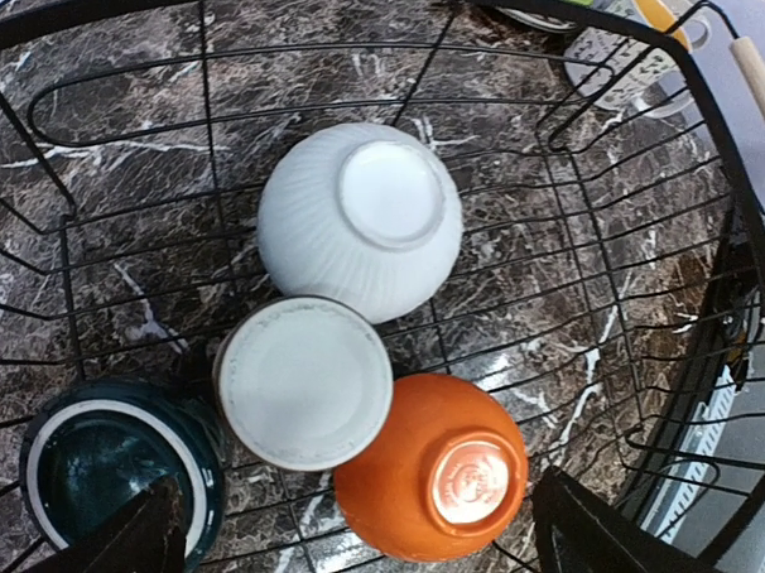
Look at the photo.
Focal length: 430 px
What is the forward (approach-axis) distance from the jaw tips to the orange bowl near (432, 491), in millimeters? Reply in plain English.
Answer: The axial distance from the jaws to the orange bowl near (432, 491) is 62 millimeters.
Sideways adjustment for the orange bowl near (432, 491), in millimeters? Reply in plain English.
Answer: The lateral move that lines the hand up with the orange bowl near (432, 491) is 35 millimeters to the right.
